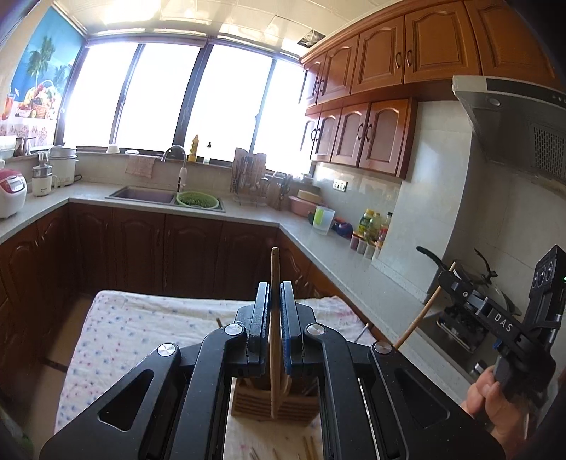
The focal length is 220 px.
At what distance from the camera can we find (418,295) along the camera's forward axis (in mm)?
724

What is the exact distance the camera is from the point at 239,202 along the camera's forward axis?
1662 millimetres

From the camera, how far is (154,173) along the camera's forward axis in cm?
148.2

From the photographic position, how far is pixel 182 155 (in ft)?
5.14

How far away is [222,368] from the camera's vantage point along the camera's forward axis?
0.203ft

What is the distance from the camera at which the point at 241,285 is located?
1.45 meters

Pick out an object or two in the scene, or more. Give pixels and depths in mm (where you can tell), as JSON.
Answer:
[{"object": "counter", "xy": [353, 262], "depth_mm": 994}, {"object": "jug", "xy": [324, 219], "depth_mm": 1319}, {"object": "wooden utensil holder", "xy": [258, 406], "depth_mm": 255}, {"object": "sink", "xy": [145, 195], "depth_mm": 1384}, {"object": "flower-print cloth", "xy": [141, 325], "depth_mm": 406}, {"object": "wooden chopstick", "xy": [275, 318]}]

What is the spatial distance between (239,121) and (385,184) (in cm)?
132.2

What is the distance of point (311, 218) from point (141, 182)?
1.34 meters

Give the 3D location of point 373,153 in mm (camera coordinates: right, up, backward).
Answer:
(531, 416, -1005)

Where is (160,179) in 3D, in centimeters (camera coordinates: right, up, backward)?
(-87.5, 40.9, -151.0)

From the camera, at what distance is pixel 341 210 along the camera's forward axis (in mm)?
1650

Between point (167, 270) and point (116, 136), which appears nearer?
point (167, 270)

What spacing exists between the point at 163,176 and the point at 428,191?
5.620 feet

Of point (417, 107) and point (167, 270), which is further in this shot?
point (167, 270)

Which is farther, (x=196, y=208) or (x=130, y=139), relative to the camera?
(x=130, y=139)

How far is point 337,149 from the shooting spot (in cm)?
129.5

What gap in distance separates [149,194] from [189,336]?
130.3 centimetres
